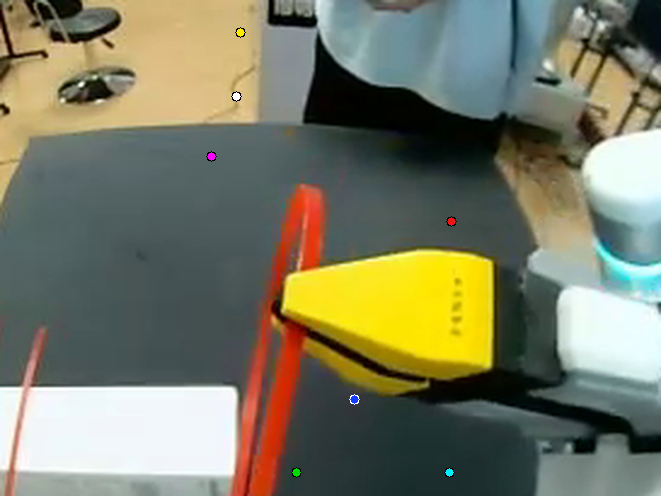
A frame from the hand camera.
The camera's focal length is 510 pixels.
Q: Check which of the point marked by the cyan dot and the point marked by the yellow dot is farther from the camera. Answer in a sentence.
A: It's the point marked by the yellow dot.
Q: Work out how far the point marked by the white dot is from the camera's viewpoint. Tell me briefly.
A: Maybe 2.266 m.
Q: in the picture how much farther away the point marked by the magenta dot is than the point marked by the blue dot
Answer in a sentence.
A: The point marked by the magenta dot sits 0.212 m further back.
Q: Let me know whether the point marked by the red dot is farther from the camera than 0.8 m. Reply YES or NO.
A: NO.
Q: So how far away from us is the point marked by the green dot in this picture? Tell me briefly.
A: Somewhere near 0.395 m.
